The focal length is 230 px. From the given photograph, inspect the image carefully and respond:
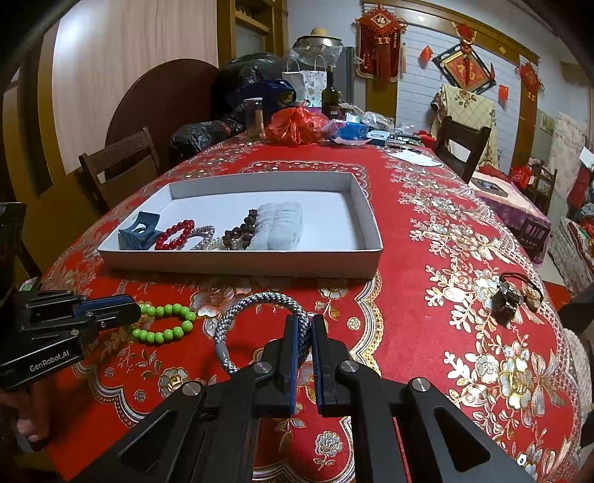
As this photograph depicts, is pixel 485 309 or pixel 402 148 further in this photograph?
pixel 402 148

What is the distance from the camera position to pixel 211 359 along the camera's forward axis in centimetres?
15.1

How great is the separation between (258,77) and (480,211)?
4.324 ft

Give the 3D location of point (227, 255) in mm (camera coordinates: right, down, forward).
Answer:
(-63, -8, 197)

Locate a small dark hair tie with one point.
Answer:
[514, 294]

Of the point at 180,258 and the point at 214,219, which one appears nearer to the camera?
the point at 180,258

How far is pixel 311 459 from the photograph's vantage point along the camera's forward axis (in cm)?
9.8

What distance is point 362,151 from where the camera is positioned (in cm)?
61.1

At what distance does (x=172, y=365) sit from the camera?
145mm

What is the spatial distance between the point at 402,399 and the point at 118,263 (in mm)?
310

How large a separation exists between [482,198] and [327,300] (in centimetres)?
177.9

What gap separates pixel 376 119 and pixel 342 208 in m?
0.834

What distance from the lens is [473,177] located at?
4.775 feet

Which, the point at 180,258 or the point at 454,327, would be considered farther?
the point at 180,258

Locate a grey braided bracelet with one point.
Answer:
[260, 303]

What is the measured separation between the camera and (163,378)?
0.135m

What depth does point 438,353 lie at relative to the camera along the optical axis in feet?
0.474

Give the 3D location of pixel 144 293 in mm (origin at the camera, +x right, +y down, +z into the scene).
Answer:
(-162, 31, 202)

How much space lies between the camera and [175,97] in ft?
3.001
